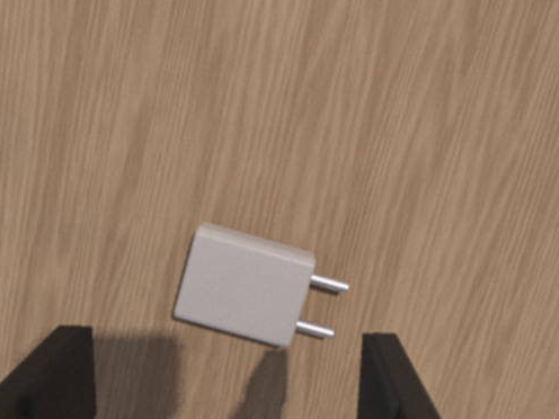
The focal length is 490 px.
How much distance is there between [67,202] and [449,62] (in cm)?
15.1

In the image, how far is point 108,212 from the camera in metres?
0.186

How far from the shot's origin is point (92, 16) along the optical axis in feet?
0.572

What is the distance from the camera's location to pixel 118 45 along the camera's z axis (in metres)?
0.176

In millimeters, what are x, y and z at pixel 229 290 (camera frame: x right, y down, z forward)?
(-18, 29, 175)

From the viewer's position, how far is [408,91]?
0.582ft

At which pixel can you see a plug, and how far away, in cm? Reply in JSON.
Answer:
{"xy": [250, 285], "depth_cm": 17.5}

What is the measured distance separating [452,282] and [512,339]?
0.034m

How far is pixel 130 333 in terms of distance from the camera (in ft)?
0.636

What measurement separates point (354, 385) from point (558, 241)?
0.097m

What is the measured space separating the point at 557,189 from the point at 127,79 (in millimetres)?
165

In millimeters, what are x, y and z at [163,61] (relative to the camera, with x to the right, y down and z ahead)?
(-42, -54, 177)

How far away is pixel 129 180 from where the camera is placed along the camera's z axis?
0.603 ft

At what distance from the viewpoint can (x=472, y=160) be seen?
0.181 m

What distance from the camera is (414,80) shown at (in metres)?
0.177
